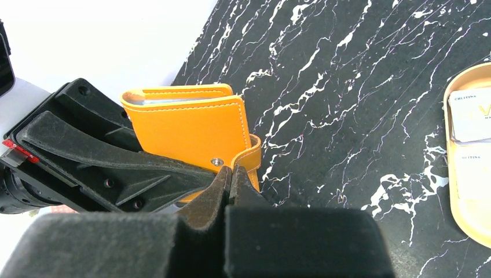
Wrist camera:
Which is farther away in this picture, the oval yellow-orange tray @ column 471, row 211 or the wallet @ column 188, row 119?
The oval yellow-orange tray.
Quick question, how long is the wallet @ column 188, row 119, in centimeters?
Roughly 9 centimetres.
